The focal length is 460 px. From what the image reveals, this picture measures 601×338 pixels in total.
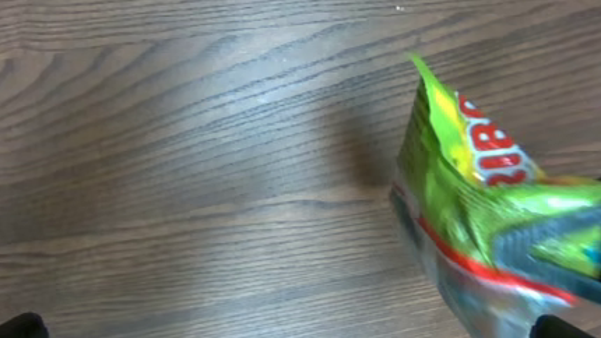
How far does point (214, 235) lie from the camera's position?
1.081 ft

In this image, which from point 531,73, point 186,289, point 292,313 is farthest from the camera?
point 531,73

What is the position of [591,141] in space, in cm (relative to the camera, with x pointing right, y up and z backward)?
(24.9, 2.3, -39.6)

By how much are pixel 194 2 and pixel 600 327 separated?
446 millimetres

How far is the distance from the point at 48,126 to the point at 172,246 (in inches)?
4.61

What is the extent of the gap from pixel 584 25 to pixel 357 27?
0.198 m

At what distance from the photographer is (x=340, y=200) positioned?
0.349 metres

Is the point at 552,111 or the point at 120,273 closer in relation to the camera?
the point at 120,273

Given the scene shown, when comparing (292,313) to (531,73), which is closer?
(292,313)

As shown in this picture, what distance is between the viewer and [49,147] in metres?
0.297

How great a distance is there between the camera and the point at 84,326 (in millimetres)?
314

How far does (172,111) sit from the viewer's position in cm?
31.4

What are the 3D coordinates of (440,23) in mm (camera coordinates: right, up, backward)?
(107, 111, -353)

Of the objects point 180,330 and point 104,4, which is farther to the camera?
point 180,330

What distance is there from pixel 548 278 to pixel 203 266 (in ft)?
0.731

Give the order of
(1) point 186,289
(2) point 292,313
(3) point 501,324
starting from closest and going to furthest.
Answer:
(3) point 501,324 → (1) point 186,289 → (2) point 292,313

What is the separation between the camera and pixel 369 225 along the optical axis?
357 mm

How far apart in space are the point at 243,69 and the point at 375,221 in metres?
0.153

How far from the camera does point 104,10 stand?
0.975 ft

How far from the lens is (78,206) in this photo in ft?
1.002

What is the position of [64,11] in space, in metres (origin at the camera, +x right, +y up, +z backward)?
(-0.155, 0.103, -0.292)

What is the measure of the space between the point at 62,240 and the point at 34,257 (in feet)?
0.072

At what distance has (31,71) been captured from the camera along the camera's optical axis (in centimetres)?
29.1
